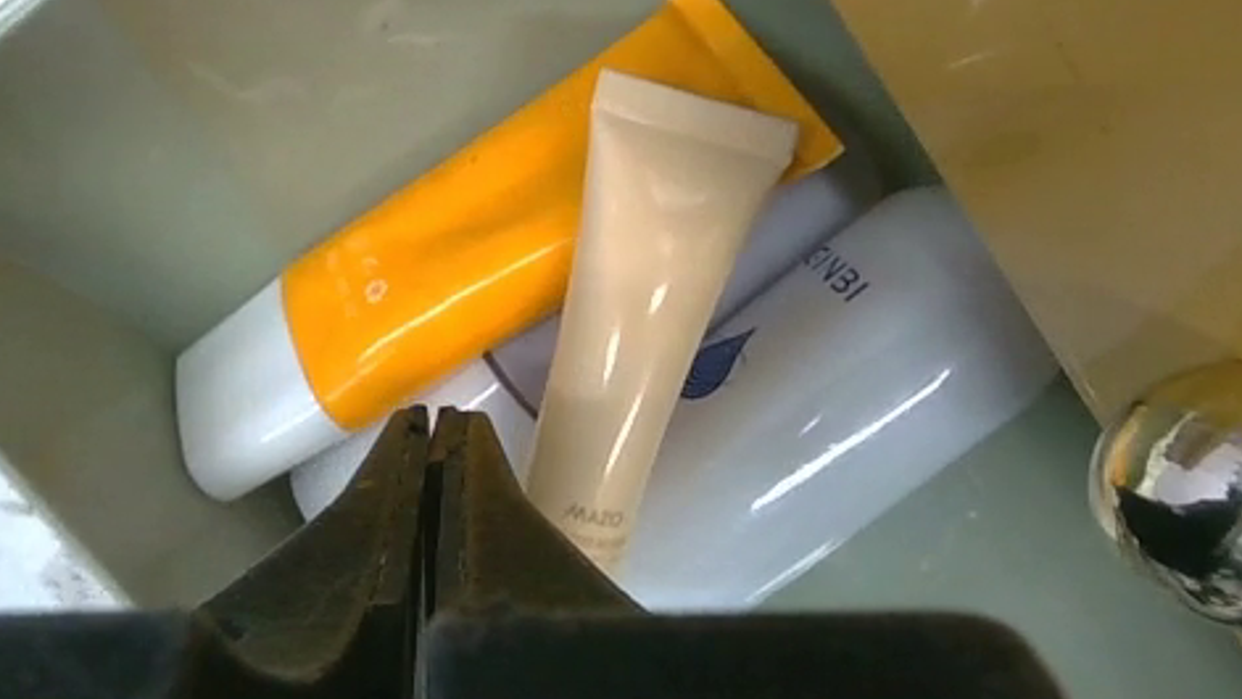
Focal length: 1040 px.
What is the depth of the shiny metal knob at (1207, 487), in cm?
9.2
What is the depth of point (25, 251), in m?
0.161
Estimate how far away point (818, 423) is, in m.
0.171
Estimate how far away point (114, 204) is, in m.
0.164
